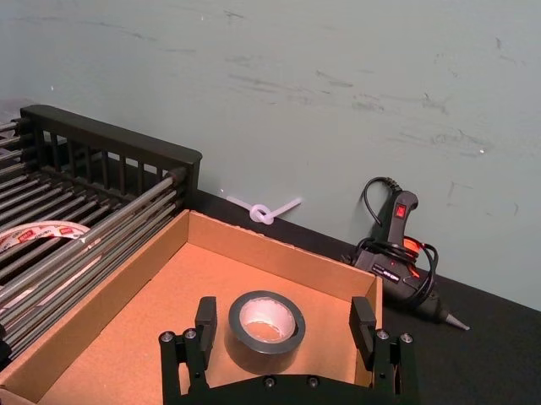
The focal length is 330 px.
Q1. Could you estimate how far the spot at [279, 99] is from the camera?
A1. That's 36.7cm.

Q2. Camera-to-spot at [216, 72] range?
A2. I'd estimate 37.9cm.

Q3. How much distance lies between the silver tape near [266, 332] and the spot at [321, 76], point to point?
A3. 25.4cm

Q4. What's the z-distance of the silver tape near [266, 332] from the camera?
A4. Somewhere near 27.5cm.

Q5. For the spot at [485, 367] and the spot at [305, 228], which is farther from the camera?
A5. The spot at [305, 228].

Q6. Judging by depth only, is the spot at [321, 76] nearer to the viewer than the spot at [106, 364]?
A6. no

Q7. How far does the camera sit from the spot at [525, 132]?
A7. The depth is 29.9cm.

